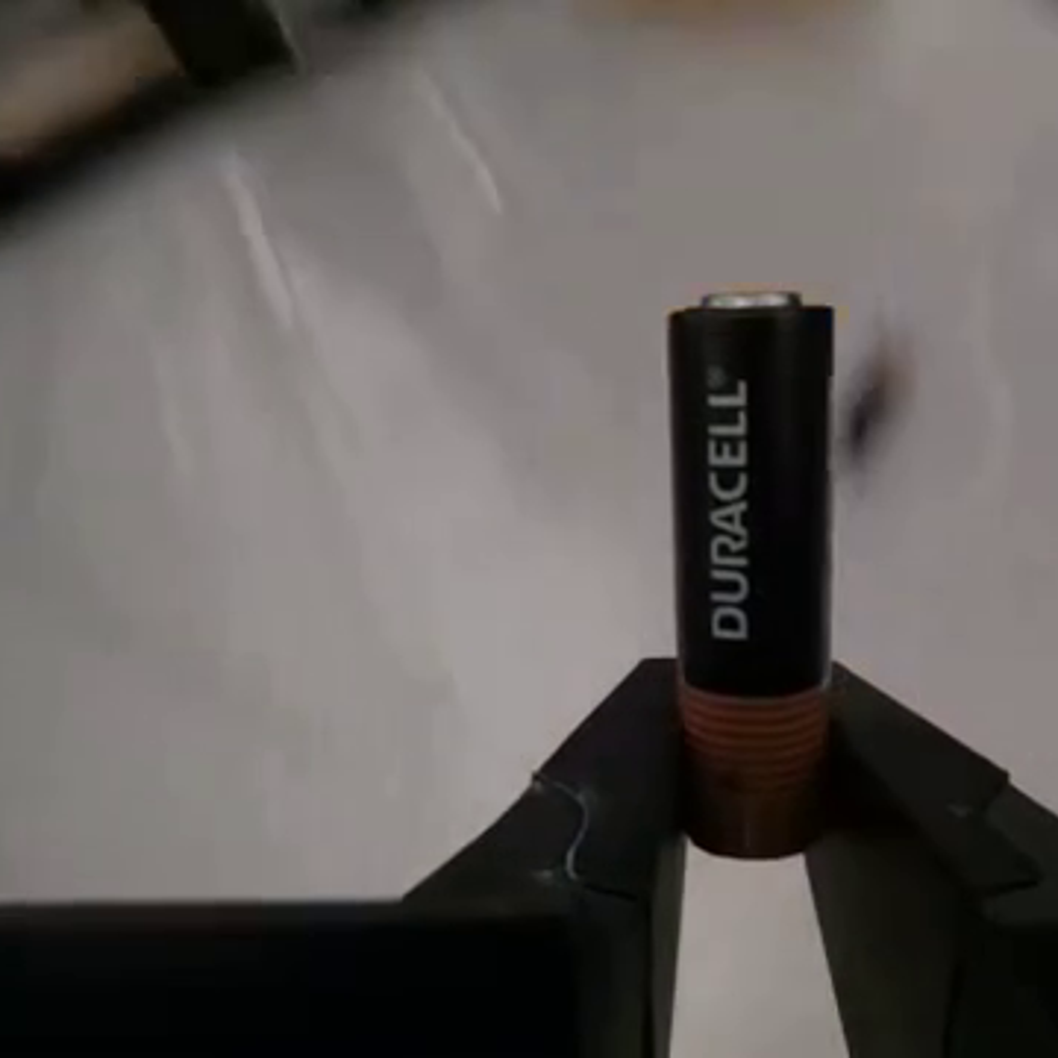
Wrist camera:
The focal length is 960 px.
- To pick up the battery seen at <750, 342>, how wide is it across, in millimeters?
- Probably around 13 millimeters.
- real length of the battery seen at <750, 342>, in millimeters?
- Probably 47 millimeters.
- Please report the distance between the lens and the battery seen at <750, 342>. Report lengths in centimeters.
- The camera is 7.4 centimeters from the battery seen at <750, 342>.
